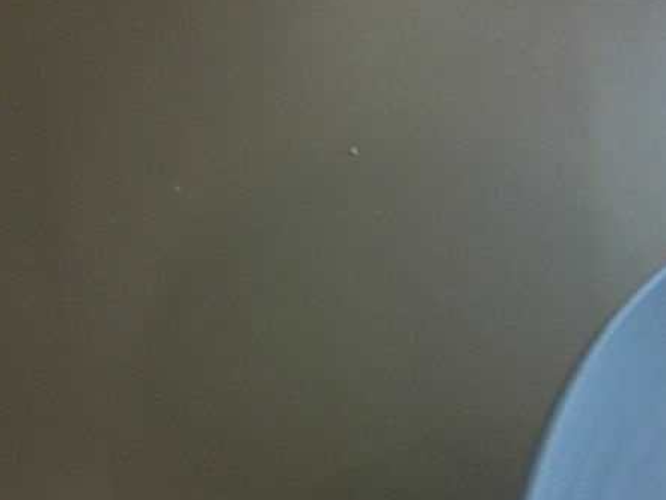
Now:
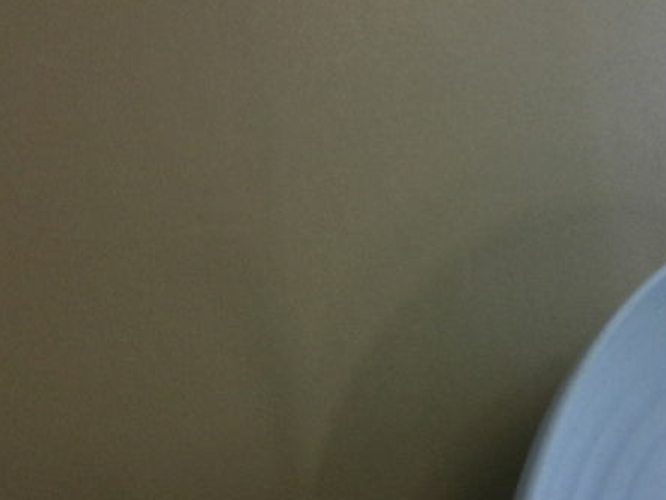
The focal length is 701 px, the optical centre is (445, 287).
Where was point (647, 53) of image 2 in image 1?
[608, 241]
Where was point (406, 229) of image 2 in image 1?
[417, 412]
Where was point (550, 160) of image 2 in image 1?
[529, 342]
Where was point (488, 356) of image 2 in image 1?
out of view
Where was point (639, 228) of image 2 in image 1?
hidden
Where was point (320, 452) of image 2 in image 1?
out of view
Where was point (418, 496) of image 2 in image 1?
out of view
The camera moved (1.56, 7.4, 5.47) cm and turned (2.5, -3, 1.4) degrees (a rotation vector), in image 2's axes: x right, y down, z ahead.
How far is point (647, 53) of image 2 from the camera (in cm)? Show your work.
Match in image 1: (608, 241)
Lens distortion: small
Without the rotation = (608, 241) rotated by (-2.5, 3, -1.4) degrees = (646, 267)
Shift in y = 267 - 53 = 214 px
Pixels from centre = 267 - 287 = -20 px
Depth = (focal length * move down - pixels from centre * move ahead) / shift = (701 * 7.4 - (-20) * 5.47) / 214 = (5187.4 - (-109.4)) / 214 = 5296.8 / 214 = 24.8 cm
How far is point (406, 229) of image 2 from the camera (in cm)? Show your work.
Match in image 1: (417, 412)
Lens distortion: small
Without the rotation = (417, 412) rotated by (-2.5, 3, -1.4) degrees = (457, 444)
Shift in y = 444 - 229 = 215 px
Pixels from centre = 444 - 287 = 157 px
Depth = (focal length * move down - pixels from centre * move ahead) / shift = (701 * 7.4 - 157 * 5.47) / 215 = (5187.4 - 858.79) / 215 = 4328.61 / 215 = 20.1 cm
